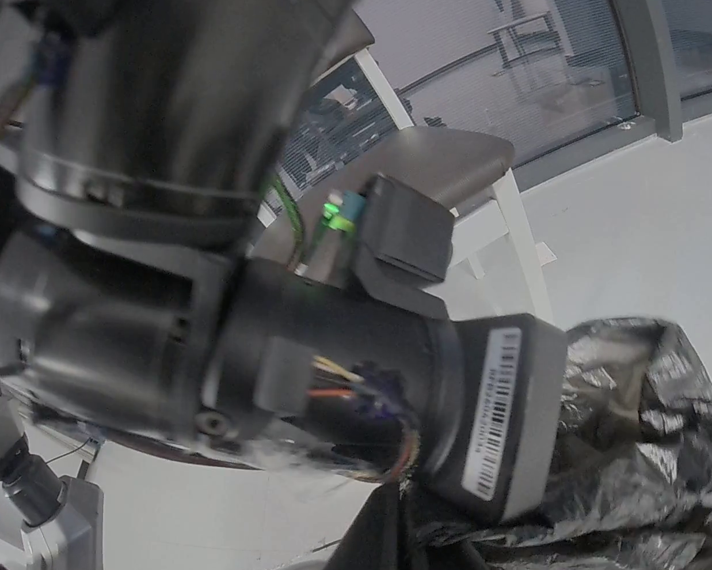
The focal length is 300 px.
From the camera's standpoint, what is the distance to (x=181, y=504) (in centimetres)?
88.7

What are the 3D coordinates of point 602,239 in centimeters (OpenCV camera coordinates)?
(61.1, -13.6, 59.9)

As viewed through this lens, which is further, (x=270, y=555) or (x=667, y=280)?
(x=270, y=555)

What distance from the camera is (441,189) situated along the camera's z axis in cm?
25.6

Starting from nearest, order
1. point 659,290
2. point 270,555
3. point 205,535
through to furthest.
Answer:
point 659,290, point 270,555, point 205,535

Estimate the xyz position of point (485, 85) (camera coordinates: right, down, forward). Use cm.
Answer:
(38.9, -65.7, 82.2)

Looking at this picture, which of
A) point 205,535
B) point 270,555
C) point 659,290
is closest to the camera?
point 659,290

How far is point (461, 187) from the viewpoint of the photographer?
250mm

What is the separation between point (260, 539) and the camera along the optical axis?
599mm

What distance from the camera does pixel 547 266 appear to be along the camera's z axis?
664 millimetres

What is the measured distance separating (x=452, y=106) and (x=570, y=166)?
451mm

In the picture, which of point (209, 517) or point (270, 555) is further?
point (209, 517)

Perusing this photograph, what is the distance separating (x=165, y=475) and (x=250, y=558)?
799mm

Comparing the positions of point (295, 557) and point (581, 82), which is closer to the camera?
point (295, 557)

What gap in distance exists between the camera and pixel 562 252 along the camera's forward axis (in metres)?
0.654

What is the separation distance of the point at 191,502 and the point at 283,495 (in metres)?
0.511

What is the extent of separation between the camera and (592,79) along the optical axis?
731 mm

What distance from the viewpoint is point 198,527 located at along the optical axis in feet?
2.460

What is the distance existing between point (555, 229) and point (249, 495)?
1171 millimetres

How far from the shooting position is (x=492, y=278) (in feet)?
2.445

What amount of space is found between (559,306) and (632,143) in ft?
2.545

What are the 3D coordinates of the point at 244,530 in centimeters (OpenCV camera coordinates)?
(-33.8, 65.9, 64.5)

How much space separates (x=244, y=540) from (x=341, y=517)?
0.351 m
